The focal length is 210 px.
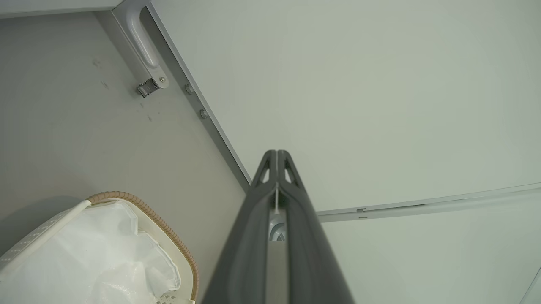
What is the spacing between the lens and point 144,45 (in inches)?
19.66

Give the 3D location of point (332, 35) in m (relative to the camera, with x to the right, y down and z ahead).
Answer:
(0.158, -0.278, 0.522)

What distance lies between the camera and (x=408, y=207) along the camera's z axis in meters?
0.79

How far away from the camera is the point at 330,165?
745mm

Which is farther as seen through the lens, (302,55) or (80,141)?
(302,55)

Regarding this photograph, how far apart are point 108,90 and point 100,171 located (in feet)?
0.65

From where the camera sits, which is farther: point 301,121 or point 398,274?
point 398,274

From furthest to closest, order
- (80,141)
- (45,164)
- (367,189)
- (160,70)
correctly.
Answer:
(367,189)
(160,70)
(80,141)
(45,164)

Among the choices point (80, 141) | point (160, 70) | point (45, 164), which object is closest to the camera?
point (45, 164)

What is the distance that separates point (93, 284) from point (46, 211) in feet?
0.50

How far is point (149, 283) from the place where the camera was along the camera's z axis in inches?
16.85

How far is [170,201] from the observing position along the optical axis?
58.1cm

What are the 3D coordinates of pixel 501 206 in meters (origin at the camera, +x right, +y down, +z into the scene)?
(0.826, 0.224, 0.693)

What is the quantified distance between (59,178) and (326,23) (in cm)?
66.6

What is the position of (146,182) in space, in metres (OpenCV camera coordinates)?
(-0.322, 0.098, 0.524)

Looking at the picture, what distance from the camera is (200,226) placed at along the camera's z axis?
65.8cm

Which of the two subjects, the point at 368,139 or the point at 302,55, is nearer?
the point at 302,55

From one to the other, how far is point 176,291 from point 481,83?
0.87 m

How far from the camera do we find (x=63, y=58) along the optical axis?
0.41 m

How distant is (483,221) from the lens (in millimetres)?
744

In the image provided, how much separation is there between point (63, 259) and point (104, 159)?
0.698ft

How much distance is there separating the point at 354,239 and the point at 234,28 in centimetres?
97.7

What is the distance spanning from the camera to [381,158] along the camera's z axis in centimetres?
68.8
